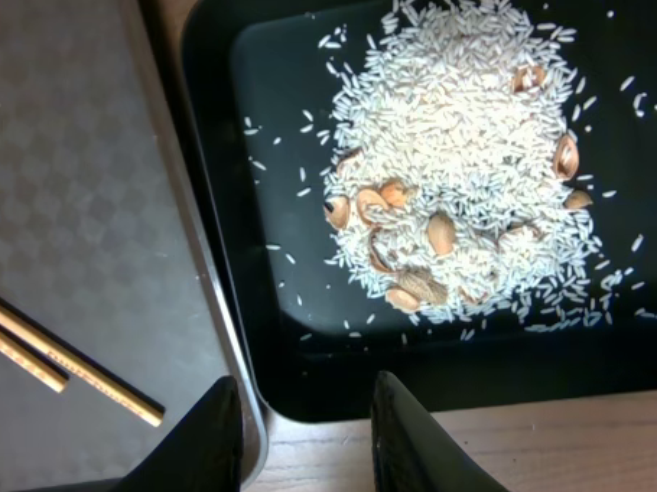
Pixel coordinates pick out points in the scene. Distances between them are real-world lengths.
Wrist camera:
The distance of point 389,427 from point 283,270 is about 6.6 inches.
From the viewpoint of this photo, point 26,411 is 10.5 inches away.
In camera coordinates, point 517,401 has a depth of 8.5 inches.
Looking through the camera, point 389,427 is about 2.9 inches away.
